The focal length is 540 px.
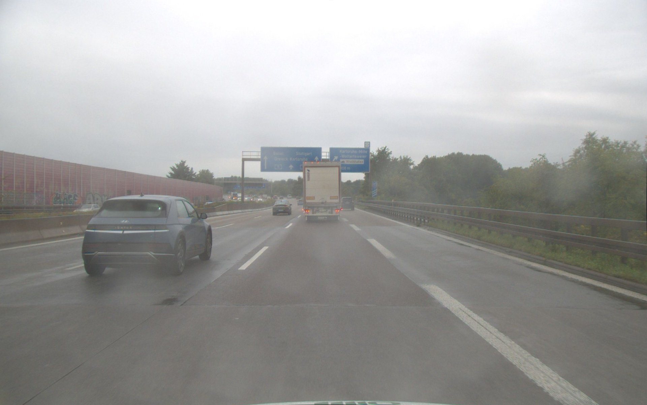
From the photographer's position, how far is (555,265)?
45.4ft

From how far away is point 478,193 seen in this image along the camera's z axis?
110ft

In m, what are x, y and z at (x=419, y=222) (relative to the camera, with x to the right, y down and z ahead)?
(5.23, 1.31, 31.53)

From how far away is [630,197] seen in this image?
20.7 metres

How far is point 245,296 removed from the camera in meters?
8.83

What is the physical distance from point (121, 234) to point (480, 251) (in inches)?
435

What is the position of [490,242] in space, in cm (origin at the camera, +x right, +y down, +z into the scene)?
(562, 142, 1890)

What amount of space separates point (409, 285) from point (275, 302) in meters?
2.90

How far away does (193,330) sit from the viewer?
21.2 feet

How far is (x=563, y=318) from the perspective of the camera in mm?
7328

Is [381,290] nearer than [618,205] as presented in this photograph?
Yes

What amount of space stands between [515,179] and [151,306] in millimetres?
25846

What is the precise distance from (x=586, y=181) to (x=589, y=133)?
14.2 metres

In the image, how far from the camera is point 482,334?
6.23m

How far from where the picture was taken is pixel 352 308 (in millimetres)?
7768

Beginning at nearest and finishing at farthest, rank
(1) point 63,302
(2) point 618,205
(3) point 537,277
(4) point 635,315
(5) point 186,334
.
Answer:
(5) point 186,334, (4) point 635,315, (1) point 63,302, (3) point 537,277, (2) point 618,205

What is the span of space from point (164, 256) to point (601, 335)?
22.8ft

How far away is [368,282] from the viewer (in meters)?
10.3

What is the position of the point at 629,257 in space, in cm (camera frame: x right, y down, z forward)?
(657, 121, 1187)

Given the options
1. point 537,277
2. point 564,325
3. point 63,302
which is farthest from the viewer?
point 537,277

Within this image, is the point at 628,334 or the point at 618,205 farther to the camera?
the point at 618,205

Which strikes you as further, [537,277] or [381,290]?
[537,277]

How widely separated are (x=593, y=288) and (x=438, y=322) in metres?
4.33
